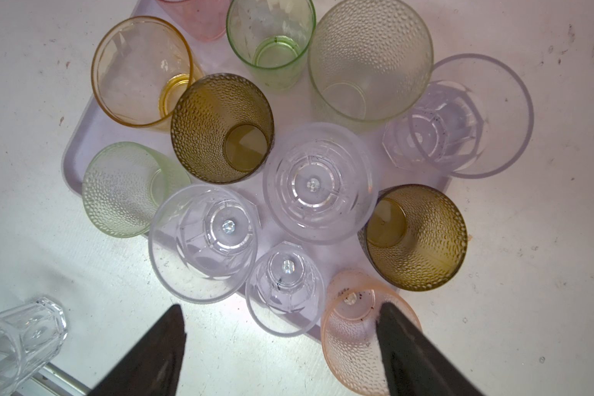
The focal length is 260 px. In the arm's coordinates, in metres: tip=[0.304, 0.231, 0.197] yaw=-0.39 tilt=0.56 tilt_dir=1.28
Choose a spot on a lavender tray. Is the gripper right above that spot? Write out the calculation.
Lavender tray: at (76, 156)
Where the gripper would land: (291, 239)
Offset right in the image: about -0.253 m
Offset up in the image: about 0.085 m
Image right, in the arm's axes = (cos(yaw), sin(yaw)) = (cos(-0.39), sin(-0.39)) = (0.925, -0.380)
Image up, in the arm's axes = (-sin(yaw), cos(yaw)) = (0.380, 0.925)
Move = offset right * image right + offset up * image up = -0.253 * (0.925, -0.380) + 0.085 * (0.380, 0.925) = (-0.202, 0.175) m
New position = tip + move = (0.304, 0.231) + (-0.202, 0.175) = (0.102, 0.406) m
Length of the move = sqrt((-0.202)^2 + 0.175^2) = 0.267 m
Lined up (within 0.02 m)? 0.267 >= 0.02, so no
